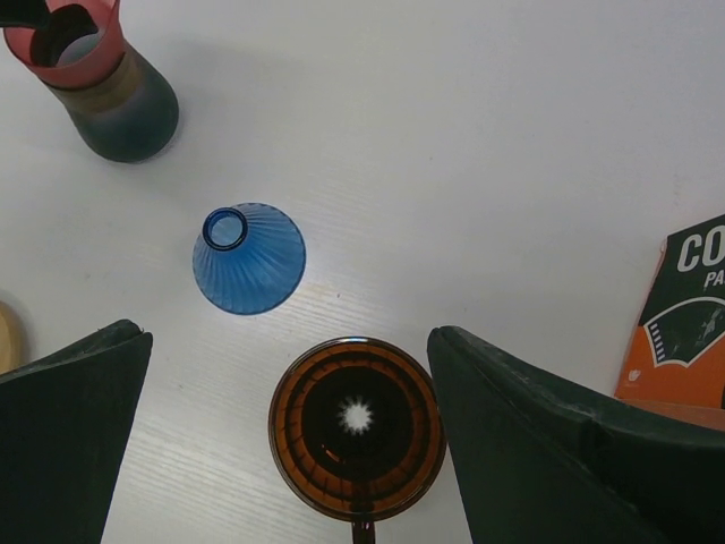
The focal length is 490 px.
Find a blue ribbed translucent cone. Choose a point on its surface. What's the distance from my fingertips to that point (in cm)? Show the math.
Where the fingertips would meet: at (287, 329), depth ≈ 14.9 cm
Blue ribbed translucent cone: at (250, 246), depth ≈ 36.3 cm
Ahead = object depth - fingertip depth = 36.3 - 14.9 = 21.4 cm
Right of the fingertips ≈ -3.0 cm
Down from the fingertips ≈ -3.5 cm
Total distance = sqrt(ahead^2 + right^2 + down^2) = sqrt(21.4^2 + (-3.0)^2 + (-3.5)^2) = 21.9 cm
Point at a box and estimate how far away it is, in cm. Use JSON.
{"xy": [700, 368], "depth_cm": 28.1}
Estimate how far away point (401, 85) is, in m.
0.427
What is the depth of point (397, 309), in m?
0.384
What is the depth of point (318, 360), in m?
0.313
